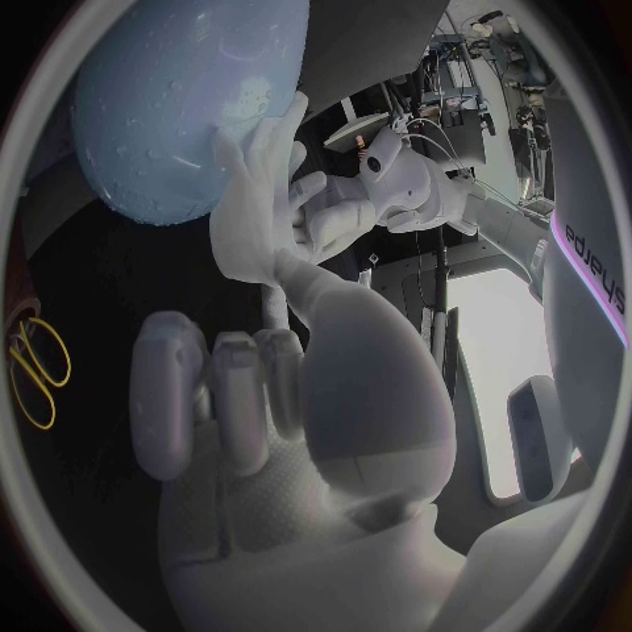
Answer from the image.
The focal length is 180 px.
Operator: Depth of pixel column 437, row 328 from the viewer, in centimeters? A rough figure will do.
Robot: Pixel column 437, row 328 sits about 50 cm away.
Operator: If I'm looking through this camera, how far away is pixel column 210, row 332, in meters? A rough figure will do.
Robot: Looks like 0.63 m.
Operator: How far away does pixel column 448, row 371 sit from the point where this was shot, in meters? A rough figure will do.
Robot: Depth: 0.44 m.
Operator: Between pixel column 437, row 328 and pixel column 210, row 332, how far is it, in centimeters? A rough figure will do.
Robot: Looks like 83 cm.
